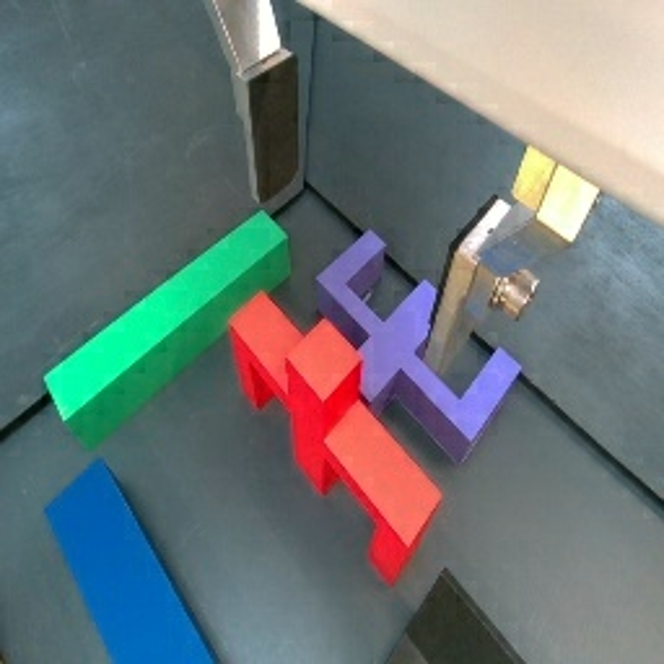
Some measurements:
the surface at x=309, y=452 depth from viewpoint: 26.5 centimeters
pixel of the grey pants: not in view
